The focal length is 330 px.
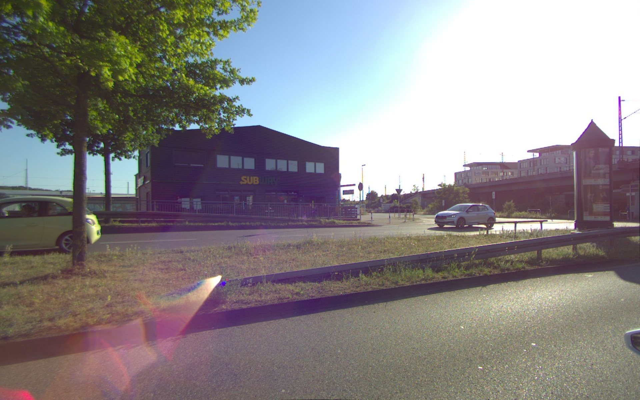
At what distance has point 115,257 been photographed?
23.3ft

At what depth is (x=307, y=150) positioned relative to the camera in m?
32.9

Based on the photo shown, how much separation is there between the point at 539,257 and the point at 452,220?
42.2 ft

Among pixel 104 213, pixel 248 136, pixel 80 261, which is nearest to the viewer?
pixel 80 261

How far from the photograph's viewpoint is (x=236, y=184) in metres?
28.7

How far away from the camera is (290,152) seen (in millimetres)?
31773

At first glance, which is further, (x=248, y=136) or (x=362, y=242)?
(x=248, y=136)

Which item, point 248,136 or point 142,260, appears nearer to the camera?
point 142,260

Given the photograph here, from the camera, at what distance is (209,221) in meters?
16.3

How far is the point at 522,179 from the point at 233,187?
59140mm

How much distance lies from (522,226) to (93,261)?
16.8 meters

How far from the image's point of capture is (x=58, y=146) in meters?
13.5

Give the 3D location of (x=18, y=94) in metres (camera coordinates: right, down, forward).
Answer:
(-4.29, -1.46, 4.62)

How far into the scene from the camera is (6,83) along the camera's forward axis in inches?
168

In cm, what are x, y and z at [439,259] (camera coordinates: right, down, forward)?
(245, 116, 688)

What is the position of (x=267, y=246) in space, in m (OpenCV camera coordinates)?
(-1.49, 1.14, 8.87)

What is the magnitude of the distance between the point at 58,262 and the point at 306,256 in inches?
199

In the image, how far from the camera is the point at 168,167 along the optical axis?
25636 millimetres

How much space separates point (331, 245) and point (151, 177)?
20.5 metres

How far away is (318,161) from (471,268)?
92.2ft

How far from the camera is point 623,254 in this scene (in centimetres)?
888

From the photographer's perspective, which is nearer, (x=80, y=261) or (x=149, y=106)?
(x=80, y=261)

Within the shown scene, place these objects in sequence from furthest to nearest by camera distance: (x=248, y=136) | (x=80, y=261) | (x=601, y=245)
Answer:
(x=248, y=136)
(x=601, y=245)
(x=80, y=261)
